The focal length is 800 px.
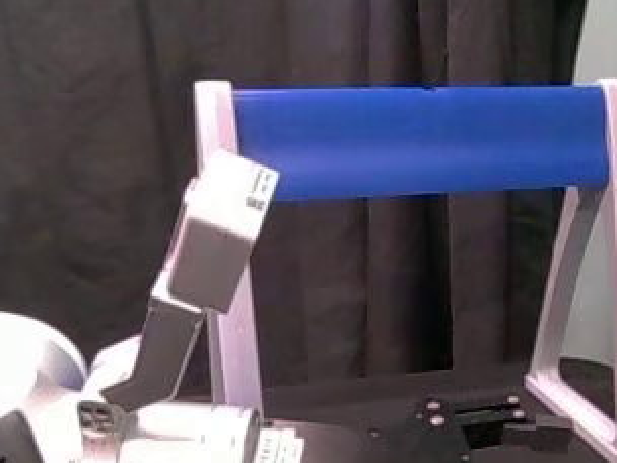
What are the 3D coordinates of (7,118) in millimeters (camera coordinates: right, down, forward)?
(-402, -147, 1164)

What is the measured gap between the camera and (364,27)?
104.8 centimetres

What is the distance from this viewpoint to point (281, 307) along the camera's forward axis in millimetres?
1142

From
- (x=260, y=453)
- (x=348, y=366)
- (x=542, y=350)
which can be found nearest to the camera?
(x=260, y=453)

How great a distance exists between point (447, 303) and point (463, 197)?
0.213 m

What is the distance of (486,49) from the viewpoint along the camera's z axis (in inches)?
33.00

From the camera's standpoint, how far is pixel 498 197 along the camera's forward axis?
0.856 m

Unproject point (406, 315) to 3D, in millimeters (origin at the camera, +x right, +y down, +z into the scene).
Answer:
(130, 111, 1047)

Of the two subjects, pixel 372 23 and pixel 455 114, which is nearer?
pixel 455 114

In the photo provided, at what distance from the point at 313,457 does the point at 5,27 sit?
95.3 cm

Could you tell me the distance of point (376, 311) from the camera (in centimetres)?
105.8

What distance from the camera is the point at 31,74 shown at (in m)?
1.153

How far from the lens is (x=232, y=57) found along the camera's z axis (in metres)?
1.162

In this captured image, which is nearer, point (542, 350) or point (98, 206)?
point (542, 350)

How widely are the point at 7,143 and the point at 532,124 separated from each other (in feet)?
2.749

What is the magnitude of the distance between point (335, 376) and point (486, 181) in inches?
25.39

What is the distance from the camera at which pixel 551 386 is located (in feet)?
2.247

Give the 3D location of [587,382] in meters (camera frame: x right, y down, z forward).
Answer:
(0.258, 0.139, 0.707)

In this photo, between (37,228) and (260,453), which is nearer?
(260,453)

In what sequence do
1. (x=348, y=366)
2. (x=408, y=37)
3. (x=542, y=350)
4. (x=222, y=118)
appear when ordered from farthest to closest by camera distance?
(x=348, y=366)
(x=408, y=37)
(x=542, y=350)
(x=222, y=118)

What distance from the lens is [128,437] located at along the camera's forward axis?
347 millimetres

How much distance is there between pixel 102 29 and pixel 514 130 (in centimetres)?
74.9

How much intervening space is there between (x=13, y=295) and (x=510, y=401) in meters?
0.986
